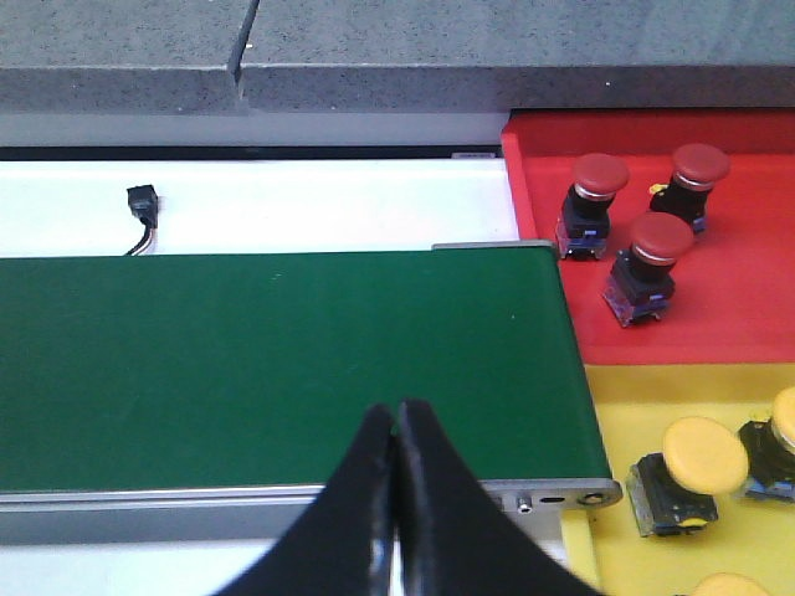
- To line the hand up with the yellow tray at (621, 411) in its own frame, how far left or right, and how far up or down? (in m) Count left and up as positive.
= -0.137, -0.138
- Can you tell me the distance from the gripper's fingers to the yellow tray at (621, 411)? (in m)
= 0.305
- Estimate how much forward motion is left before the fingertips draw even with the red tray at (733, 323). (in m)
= 0.290
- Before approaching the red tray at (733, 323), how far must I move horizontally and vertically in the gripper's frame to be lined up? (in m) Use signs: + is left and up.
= -0.228, -0.103
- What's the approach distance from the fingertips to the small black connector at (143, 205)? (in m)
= 0.382
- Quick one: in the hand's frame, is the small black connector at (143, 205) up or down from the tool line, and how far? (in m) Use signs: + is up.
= -0.043
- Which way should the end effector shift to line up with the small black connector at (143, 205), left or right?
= left
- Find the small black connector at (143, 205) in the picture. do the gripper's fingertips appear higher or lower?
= lower
